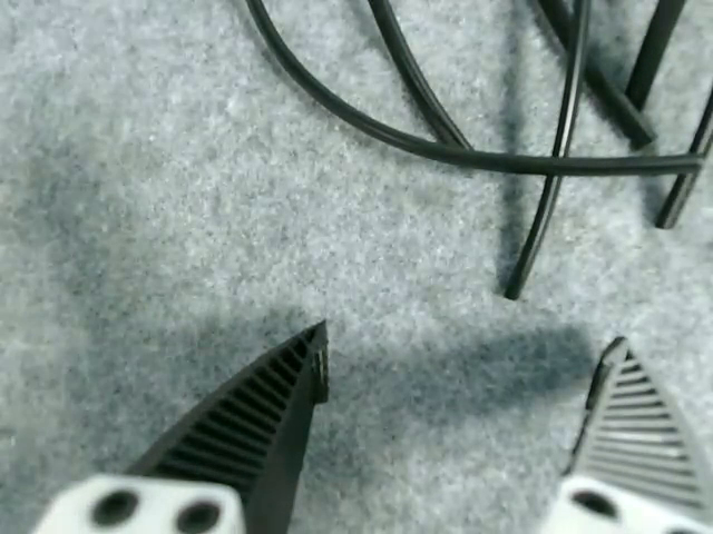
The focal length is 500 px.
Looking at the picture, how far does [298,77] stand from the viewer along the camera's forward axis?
0.129m

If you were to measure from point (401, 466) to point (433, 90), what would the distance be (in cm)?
9.5

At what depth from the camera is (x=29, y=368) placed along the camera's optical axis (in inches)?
5.79

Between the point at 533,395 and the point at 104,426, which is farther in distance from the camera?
the point at 104,426

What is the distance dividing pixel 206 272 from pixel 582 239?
96 mm

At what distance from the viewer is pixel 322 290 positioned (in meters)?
0.132

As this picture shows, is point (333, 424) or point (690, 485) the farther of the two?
point (333, 424)

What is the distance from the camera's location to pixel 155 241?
0.140 m

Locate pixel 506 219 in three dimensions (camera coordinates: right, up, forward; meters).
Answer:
(0.037, 0.012, 0.124)

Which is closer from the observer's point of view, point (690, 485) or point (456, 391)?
point (690, 485)

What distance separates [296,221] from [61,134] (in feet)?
0.243

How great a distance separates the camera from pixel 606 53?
0.121 m

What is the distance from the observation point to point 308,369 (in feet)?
0.361

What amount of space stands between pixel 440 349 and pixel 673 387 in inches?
2.09

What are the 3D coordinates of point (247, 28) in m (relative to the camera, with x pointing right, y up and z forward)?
(-0.029, 0.064, 0.135)

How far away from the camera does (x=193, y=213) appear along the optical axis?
0.138 meters

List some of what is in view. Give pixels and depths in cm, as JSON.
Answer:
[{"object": "grey carpet", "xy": [167, 201], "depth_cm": 13.9}]

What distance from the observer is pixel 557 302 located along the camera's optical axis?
0.397ft
